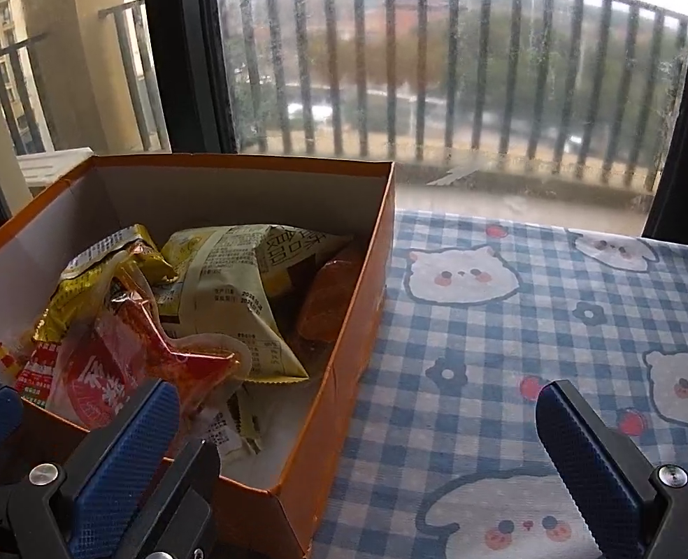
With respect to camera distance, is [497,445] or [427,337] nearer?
[497,445]

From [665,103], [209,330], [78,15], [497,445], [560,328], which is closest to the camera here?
[209,330]

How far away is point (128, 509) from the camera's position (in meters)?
0.075

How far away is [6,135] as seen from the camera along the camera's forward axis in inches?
36.38

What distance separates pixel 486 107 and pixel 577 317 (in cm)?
36.1

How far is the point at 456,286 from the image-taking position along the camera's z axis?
14.07 inches

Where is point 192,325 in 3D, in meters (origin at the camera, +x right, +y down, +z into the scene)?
(-0.082, 0.025, 0.222)

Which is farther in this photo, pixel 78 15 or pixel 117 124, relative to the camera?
pixel 117 124

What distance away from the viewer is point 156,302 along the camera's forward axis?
22.9 cm

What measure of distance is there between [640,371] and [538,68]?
426 millimetres

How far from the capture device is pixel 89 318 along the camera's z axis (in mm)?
223

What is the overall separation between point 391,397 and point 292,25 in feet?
1.716

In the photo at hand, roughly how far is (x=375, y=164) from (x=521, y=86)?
372 millimetres

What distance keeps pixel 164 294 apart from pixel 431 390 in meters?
0.180

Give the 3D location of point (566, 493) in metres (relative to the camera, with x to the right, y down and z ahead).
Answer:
(0.131, 0.129, 0.209)

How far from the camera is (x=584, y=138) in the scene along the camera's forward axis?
0.535m

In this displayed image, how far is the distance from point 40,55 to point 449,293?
2.652 m

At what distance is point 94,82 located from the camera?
1864 mm

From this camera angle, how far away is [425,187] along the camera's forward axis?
66.3 cm

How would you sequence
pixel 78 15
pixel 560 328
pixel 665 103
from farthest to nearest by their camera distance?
pixel 78 15 → pixel 665 103 → pixel 560 328

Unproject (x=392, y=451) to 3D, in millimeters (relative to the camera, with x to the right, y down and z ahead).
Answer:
(29, 105, 246)

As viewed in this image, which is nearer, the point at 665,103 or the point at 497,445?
the point at 497,445

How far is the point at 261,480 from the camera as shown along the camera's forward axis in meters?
0.226
